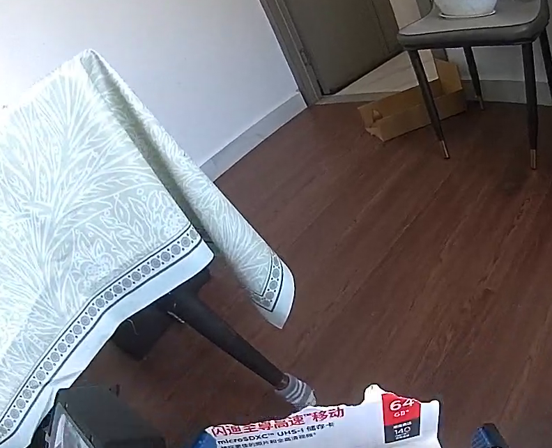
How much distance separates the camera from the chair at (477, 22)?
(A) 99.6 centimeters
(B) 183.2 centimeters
A

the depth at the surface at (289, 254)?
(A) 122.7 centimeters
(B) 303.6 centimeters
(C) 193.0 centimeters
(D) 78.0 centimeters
A

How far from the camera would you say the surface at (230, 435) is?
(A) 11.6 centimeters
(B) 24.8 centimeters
A

